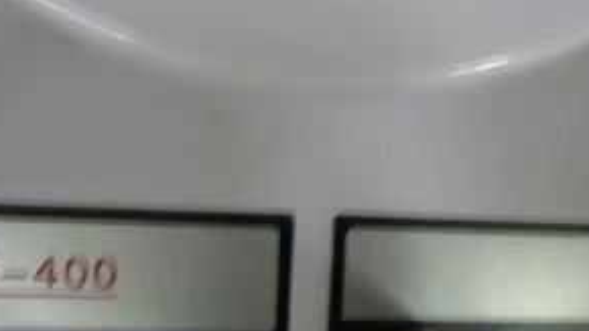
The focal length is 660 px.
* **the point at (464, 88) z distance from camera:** 3.6 in
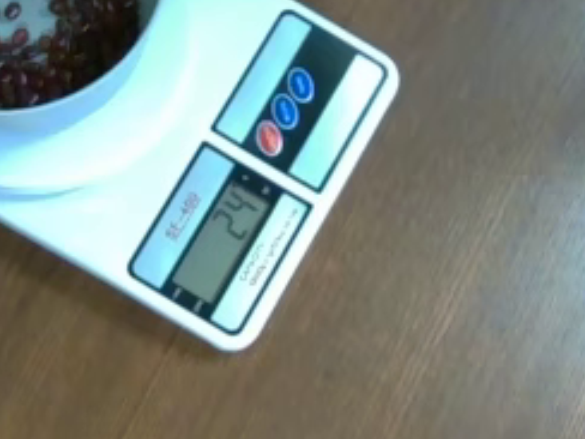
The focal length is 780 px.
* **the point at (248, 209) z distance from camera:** 13.5 in
